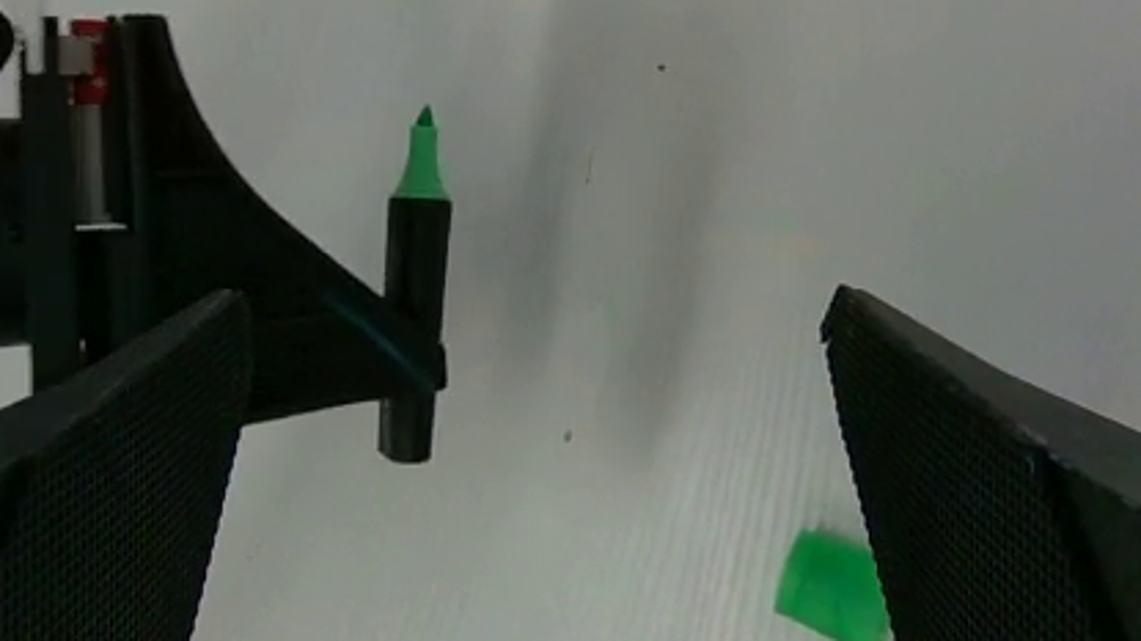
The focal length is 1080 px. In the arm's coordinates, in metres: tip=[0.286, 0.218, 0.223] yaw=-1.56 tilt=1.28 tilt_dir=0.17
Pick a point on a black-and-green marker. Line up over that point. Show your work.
Black-and-green marker: at (422, 213)
Going straight down, the gripper lands at: (876, 462)
Error right in the image ≈ -0.093 m
Error up in the image ≈ 0.063 m
Image right, in the arm's axes = (cos(yaw), sin(yaw)) = (cos(-1.56), sin(-1.56)) = (0.011, -1.000)
Image up, in the arm's axes = (-sin(yaw), cos(yaw)) = (1.000, 0.011)
Move = error right · image right + error up · image up = -0.093 · (0.011, -1.000) + 0.063 · (1.000, 0.011) = (0.062, 0.094) m
Goal = tip + move = (0.286, 0.218) + (0.062, 0.094) = (0.348, 0.312) m
Distance to move = √(0.062² + 0.094²) = 0.113 m
Lined up before the move (within 0.02 m)? 0.113 ≥ 0.02, so no
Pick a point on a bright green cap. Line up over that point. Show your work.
Bright green cap: at (831, 590)
Going straight down, the gripper lands at: (876, 462)
Error right in the image ≈ -0.014 m
Error up in the image ≈ -0.036 m
Image right, in the arm's axes = (cos(yaw), sin(yaw)) = (cos(-1.56), sin(-1.56)) = (0.011, -1.000)
Image up, in the arm's axes = (-sin(yaw), cos(yaw)) = (1.000, 0.011)
Move = error right · image right + error up · image up = -0.014 · (0.011, -1.000) + (-0.036) · (1.000, 0.011) = (-0.036, 0.014) m
Goal = tip + move = (0.286, 0.218) + (-0.036, 0.014) = (0.250, 0.232) m
Distance to move = √((-0.036)² + 0.014²) = 0.039 m
Lined up before the move (within 0.02 m)? 0.039 ≥ 0.02, so no
